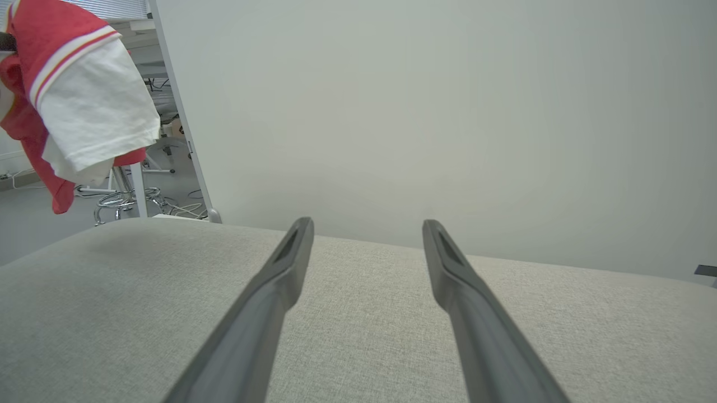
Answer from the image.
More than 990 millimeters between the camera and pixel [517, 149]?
No.

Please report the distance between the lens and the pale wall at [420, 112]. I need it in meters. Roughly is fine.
0.51 meters.

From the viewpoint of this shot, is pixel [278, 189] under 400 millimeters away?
No.

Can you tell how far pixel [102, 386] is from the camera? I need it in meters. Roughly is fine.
0.21 meters.

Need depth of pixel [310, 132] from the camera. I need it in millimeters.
613 millimeters.

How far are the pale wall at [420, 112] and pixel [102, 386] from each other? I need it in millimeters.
542 millimeters.

